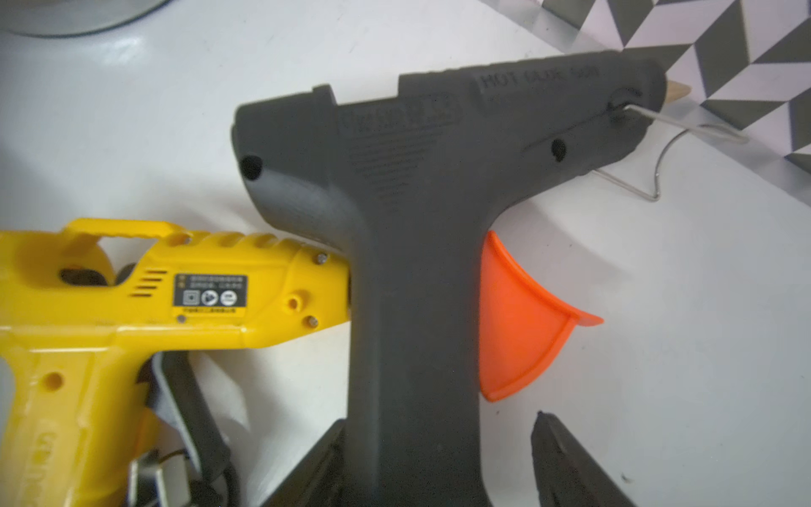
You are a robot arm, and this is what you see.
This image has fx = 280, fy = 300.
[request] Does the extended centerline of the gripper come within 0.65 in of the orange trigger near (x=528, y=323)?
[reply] no
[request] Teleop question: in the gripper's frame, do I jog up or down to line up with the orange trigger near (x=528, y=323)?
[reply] The gripper should go up.
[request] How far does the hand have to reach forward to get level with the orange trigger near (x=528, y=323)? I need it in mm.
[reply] The orange trigger near (x=528, y=323): 23 mm.
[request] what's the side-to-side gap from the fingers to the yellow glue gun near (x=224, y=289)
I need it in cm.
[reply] Just about 6.6 cm left.
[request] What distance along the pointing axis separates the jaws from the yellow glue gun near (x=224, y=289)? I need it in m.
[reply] 0.012 m along the approach axis.
